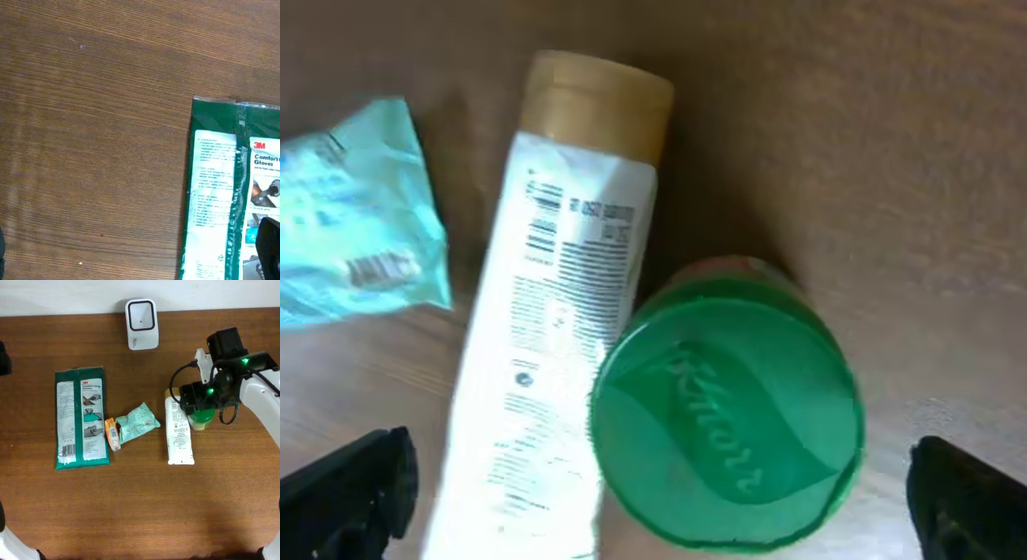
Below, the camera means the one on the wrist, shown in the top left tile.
[request] Give the horizontal offset in the image from the fingertips to the glove packet at (240, 197). Tell me briefly.
[reply] Around 13 cm right.
[request] Is the glove packet at (240, 197) beyond where the jaws end up after a 14 cm advance along their pointing direction?
[reply] Yes.
